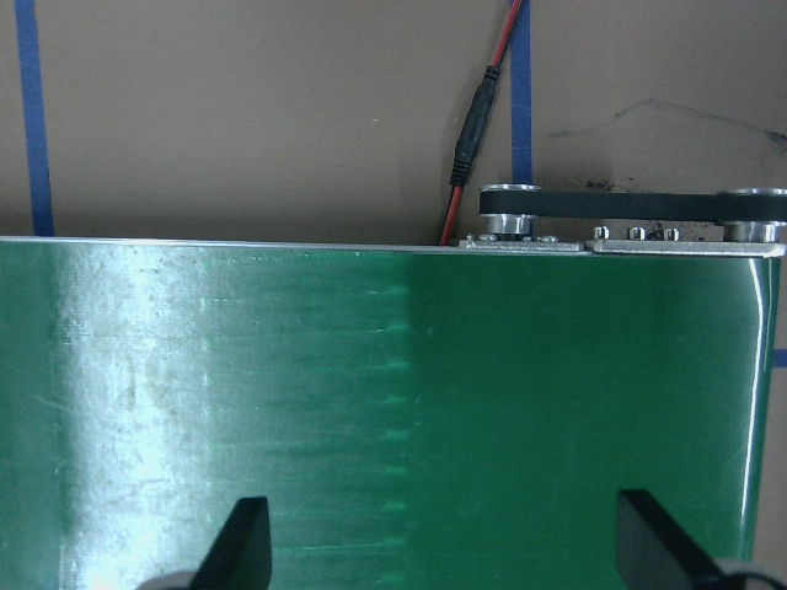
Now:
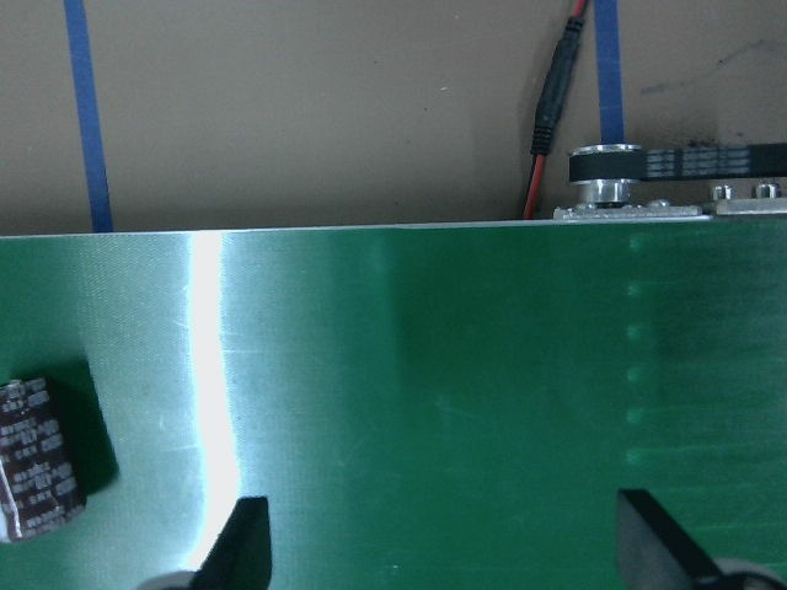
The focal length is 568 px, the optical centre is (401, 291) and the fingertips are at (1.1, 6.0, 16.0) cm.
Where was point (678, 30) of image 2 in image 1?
[581, 84]
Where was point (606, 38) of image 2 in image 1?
[520, 87]
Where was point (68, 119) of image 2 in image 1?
[14, 122]
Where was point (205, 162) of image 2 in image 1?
[147, 172]
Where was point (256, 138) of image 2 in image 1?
[197, 153]
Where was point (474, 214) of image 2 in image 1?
[397, 235]
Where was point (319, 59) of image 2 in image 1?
[260, 84]
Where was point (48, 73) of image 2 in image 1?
out of view
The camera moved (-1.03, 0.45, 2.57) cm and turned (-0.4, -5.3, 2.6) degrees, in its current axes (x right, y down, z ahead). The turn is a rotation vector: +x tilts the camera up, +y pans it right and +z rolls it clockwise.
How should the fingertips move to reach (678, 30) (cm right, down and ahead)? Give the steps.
In image 1: (581, 84)
Lens distortion: small
Corrected for the turn = (581, 84) rotated by (0.4, 5.3, -2.6) degrees = (631, 63)
Disparity in x = 631 - 678 = -47 px
Pixels from centre = 631 - 401 = 230 px
Depth = (focal length · move right - pixels from centre · move ahead) / disparity = (568 · (-1.03) - 230 · 2.57) / (-47) = (-585.04 - 591.1) / (-47) = -1176.14 / (-47) = 25.0 cm
Right of the camera = (x - centre x) · depth / focal length = (678 - 401) · 25.0 / 568 = 12.2 cm
Down from the camera = (y - centre y) · depth / focal length = (30 - 291) · 25.0 / 568 = -11.5 cm
Offset = (right, down, depth) - fingertips = (12.2, -11.5, 25.0) - (1.1, 6.0, 16.0) = (11.1, -17.5, 9.0) cm
Between the fingers? no
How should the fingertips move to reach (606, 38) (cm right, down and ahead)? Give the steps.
In image 1: (520, 87)
Lens distortion: small
Corrected for the turn = (520, 87) rotated by (0.4, 5.3, -2.6) degrees = (567, 71)
Disparity in x = 567 - 606 = -39 px
Pixels from centre = 567 - 401 = 166 px
Depth = (focal length · move right - pixels from centre · move ahead) / disparity = (568 · (-1.03) - 166 · 2.57) / (-39) = (-585.04 - 426.62) / (-39) = -1011.66 / (-39) = 25.9 cm
Right of the camera = (x - centre x) · depth / focal length = (606 - 401) · 25.9 / 568 = 9.3 cm
Down from the camera = (y - centre y) · depth / focal length = (38 - 291) · 25.9 / 568 = -11.5 cm
Offset = (right, down, depth) - fingertips = (9.3, -11.5, 25.9) - (1.1, 6.0, 16.0) = (8.2, -17.5, 9.9) cm
Between the fingers? no
